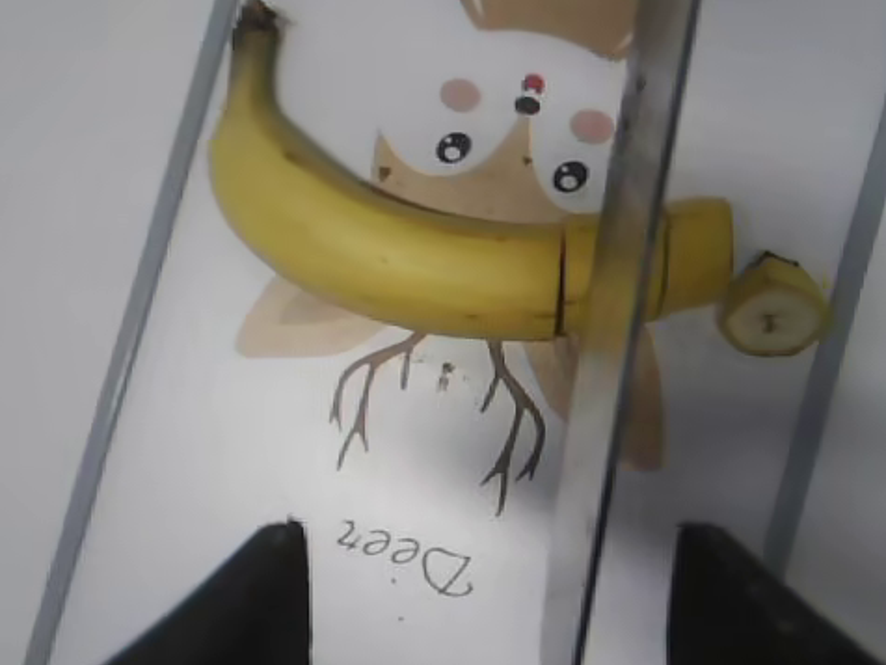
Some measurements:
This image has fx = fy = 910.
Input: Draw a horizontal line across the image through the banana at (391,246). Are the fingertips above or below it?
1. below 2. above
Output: 1. below
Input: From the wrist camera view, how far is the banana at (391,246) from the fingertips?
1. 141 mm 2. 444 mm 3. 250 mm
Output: 1. 141 mm
